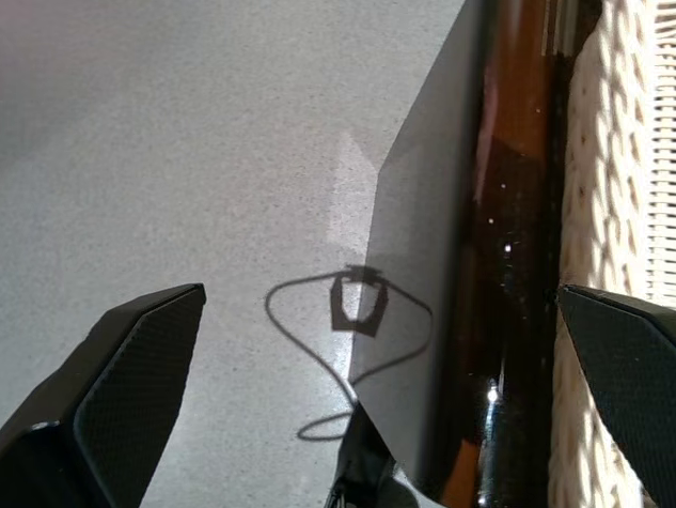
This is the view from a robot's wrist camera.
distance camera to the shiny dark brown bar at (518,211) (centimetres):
17.9
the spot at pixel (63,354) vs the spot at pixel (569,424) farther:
spot at pixel (63,354)
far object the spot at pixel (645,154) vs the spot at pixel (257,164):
spot at pixel (257,164)
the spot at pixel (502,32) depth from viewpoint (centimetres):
20.0
